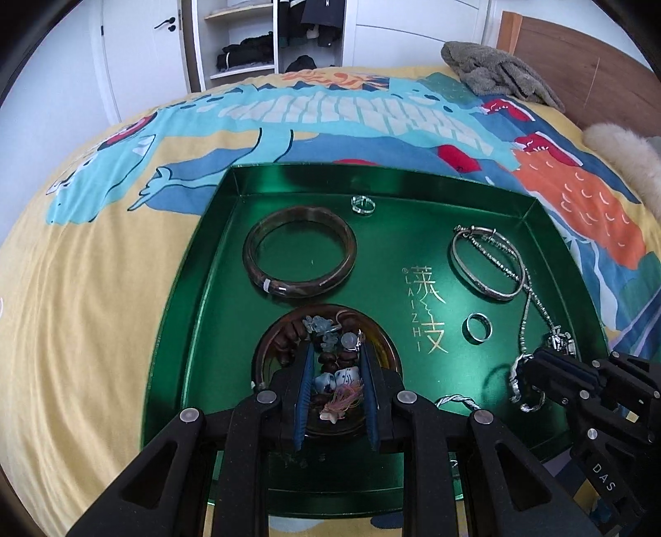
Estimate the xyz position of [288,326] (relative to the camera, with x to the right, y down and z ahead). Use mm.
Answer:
(-25, 24, 129)

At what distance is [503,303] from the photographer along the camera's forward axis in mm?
159

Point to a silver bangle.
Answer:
[483,285]

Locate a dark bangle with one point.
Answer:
[302,289]

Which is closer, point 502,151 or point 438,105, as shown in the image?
point 502,151

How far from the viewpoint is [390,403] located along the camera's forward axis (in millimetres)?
78

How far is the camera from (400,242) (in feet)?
0.603

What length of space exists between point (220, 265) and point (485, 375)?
18.9cm

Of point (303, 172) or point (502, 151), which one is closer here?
point (303, 172)

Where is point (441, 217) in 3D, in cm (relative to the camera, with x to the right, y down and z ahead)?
(9.2, -5.6, 20.3)

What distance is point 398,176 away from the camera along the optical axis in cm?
19.4

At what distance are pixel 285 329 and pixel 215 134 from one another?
0.325 meters

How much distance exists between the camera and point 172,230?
0.180 meters

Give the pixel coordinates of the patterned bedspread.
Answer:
(103,289)

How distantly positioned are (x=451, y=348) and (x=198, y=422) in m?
0.137

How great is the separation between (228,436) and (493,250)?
219 millimetres

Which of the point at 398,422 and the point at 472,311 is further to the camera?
the point at 472,311

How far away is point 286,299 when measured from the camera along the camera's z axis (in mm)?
154

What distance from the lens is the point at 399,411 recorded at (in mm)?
75

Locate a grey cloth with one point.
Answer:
[496, 70]

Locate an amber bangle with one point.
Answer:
(258, 364)

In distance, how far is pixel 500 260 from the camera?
181mm

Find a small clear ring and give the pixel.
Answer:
[362,205]
